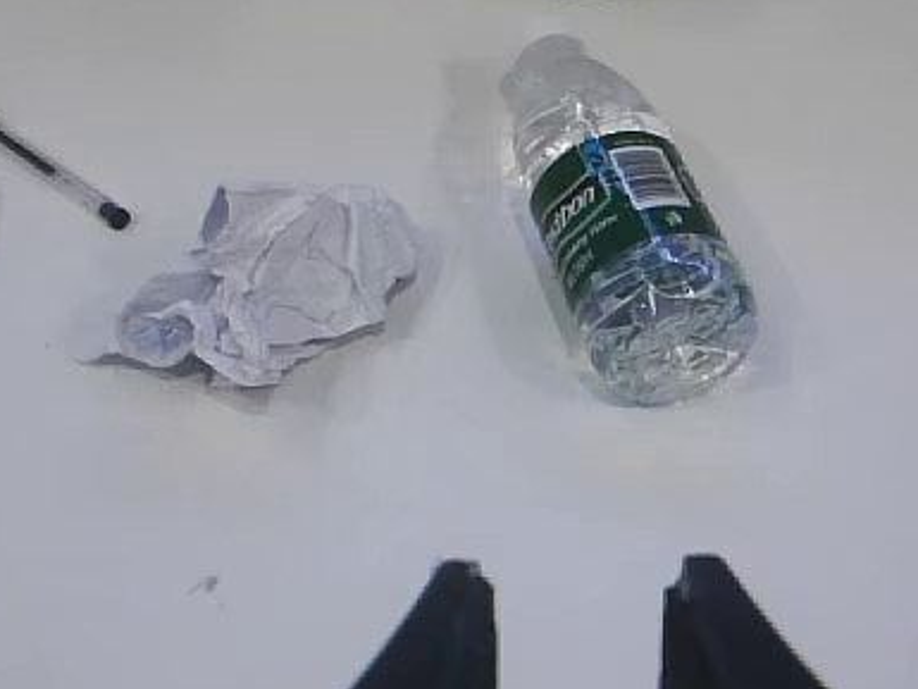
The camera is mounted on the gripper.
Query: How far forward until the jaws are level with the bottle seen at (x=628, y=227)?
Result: 27.7 cm
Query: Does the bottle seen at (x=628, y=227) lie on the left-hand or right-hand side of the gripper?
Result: right
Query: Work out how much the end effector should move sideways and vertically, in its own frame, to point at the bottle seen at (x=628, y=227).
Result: right by 2.4 cm, down by 5.3 cm
